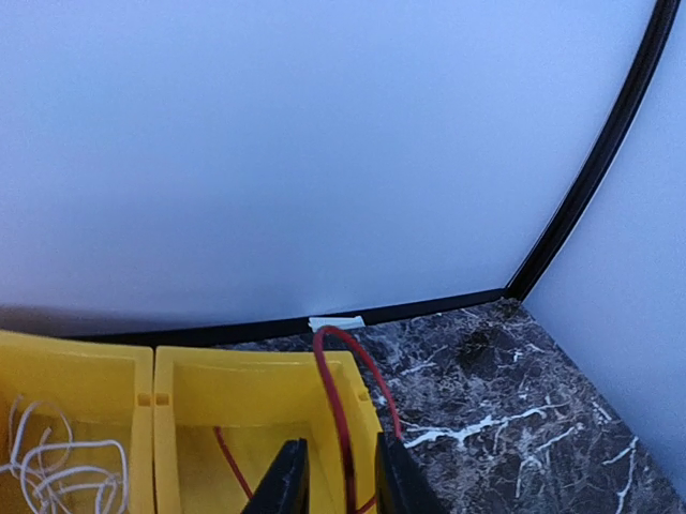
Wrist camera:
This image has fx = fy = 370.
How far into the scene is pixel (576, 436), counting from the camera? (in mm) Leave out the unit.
321
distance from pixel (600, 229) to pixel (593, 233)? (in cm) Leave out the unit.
1.5
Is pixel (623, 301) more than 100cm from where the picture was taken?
no
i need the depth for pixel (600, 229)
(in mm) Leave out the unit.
471
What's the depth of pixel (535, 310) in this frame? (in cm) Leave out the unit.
57.4
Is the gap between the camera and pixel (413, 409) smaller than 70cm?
yes
